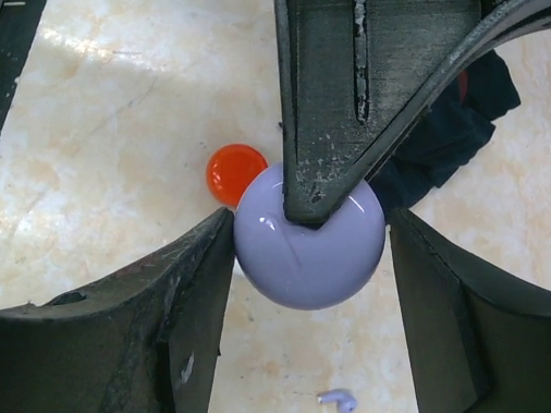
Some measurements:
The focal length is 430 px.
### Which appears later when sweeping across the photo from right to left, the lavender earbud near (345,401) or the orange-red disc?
The orange-red disc

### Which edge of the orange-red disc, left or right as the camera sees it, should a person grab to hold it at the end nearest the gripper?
Right

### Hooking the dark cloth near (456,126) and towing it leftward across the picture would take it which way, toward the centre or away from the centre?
Toward the centre

